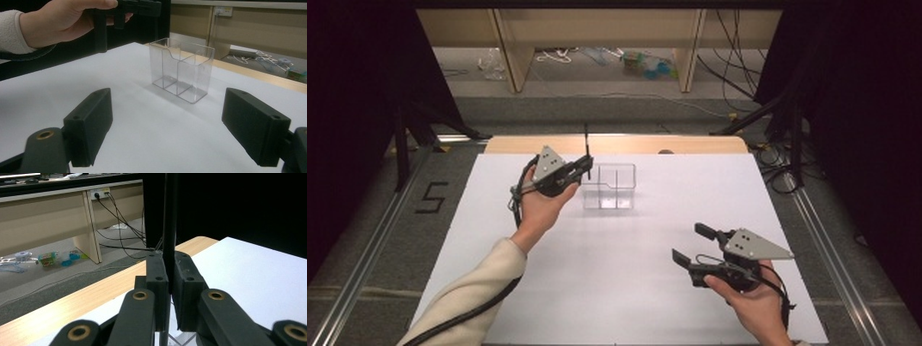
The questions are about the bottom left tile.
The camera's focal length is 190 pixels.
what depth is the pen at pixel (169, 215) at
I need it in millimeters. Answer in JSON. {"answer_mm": 89}
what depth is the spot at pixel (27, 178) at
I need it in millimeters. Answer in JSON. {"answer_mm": 1527}
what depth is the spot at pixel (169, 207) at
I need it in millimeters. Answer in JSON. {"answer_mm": 88}
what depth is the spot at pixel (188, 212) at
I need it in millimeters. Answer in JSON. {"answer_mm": 1230}
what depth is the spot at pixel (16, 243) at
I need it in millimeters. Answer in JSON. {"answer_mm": 1257}
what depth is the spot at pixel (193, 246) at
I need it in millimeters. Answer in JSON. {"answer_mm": 555}
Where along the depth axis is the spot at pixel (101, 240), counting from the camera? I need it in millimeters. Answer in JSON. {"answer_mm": 2180}
